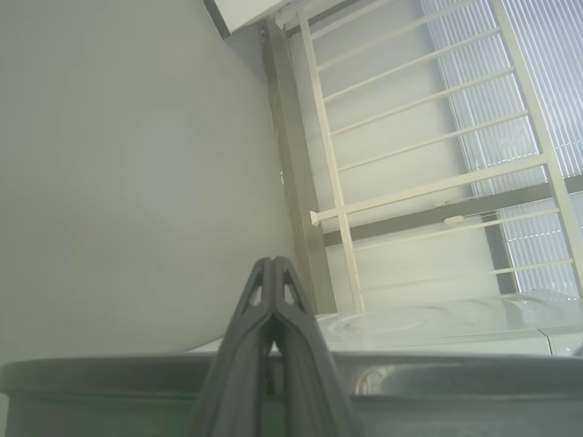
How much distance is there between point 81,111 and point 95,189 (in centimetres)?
15.2

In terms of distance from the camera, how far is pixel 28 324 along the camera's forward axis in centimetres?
41.2

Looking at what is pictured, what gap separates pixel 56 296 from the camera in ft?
1.49

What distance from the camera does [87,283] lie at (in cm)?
50.4

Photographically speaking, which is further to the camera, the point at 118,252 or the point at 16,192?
the point at 118,252

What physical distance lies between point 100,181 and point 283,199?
84.0cm

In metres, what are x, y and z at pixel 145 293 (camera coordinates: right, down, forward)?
(-0.309, 0.159, 0.615)

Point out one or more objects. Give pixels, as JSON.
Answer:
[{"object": "white rail", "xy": [427, 188]}]

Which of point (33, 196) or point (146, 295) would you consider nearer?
point (33, 196)

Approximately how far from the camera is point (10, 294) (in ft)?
1.30

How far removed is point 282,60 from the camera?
1335 mm

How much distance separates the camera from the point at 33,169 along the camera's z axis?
1.462ft

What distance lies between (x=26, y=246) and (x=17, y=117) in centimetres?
20.5

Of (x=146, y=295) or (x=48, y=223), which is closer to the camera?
(x=48, y=223)

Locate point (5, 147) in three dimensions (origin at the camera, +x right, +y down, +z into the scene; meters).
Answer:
(-0.434, -0.108, 0.413)

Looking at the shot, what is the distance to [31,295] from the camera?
420 mm

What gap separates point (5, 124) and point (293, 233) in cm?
102.5

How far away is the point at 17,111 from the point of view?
433 mm
